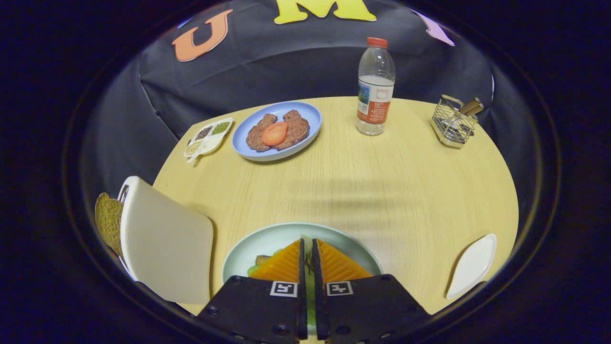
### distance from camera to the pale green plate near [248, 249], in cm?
16.7 cm.

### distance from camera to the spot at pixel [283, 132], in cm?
29.5 cm.

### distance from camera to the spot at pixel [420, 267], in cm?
12.8 cm.

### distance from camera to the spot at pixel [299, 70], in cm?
41.9 cm.

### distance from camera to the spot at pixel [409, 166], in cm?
23.8 cm.

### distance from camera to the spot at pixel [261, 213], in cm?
22.2 cm.

